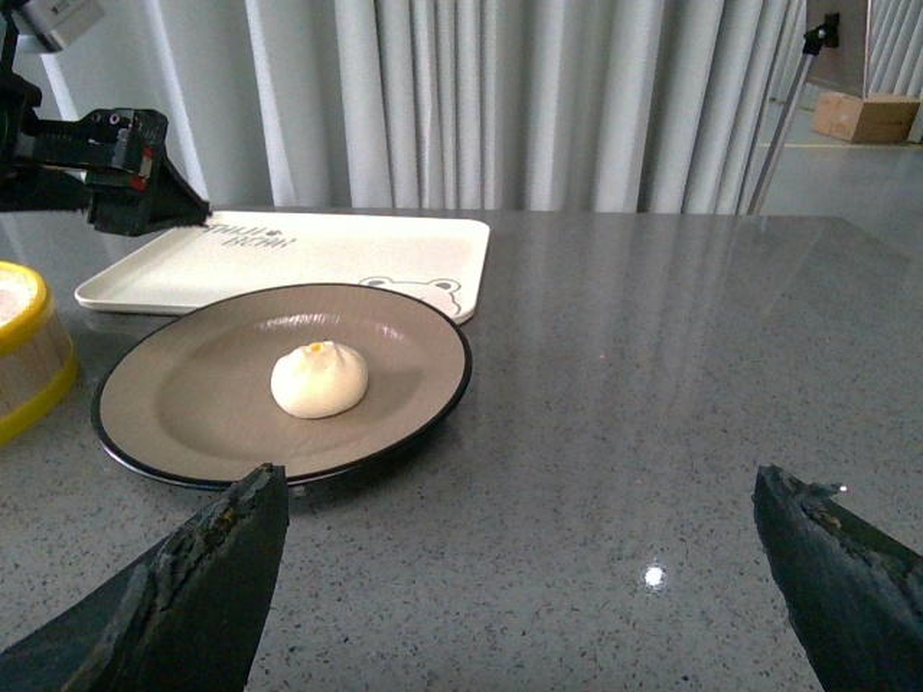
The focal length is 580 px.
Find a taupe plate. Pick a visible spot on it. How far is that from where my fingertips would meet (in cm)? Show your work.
Where the fingertips would meet: at (507, 482), depth ≈ 10.0 cm
Taupe plate: at (188, 414), depth ≈ 34.4 cm
Forward = object depth - fingertip depth = 34.4 - 10.0 = 24.4 cm
Right of the fingertips ≈ -17.3 cm
Down from the fingertips ≈ 1.4 cm
Distance = sqrt(forward^2 + right^2 + down^2) = sqrt(24.4^2 + (-17.3)^2 + 1.4^2) = 29.9 cm
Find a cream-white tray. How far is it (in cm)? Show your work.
Position in the image: (427, 260)
Edges: (121, 260), (481, 270)
Size in the image = sqrt((481 - 121)^2 + (270 - 260)^2) = 360 px
Physical size ≈ 37.2 cm
Depth = focal length * physical size / size in the image = 580 * 37.2 / 360 = 59.9 cm
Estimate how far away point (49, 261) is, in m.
0.62
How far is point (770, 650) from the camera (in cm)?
24.2
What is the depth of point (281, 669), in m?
0.23
